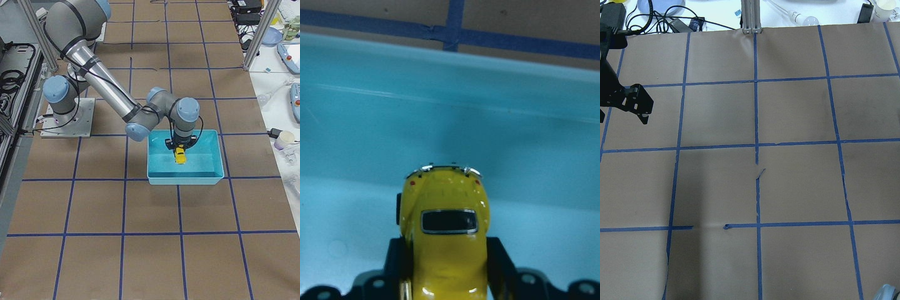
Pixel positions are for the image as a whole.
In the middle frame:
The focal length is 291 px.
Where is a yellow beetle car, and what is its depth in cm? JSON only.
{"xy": [446, 231], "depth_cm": 13.4}
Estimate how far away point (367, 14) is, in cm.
19.5
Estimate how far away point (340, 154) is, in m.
0.203
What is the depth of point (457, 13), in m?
0.196
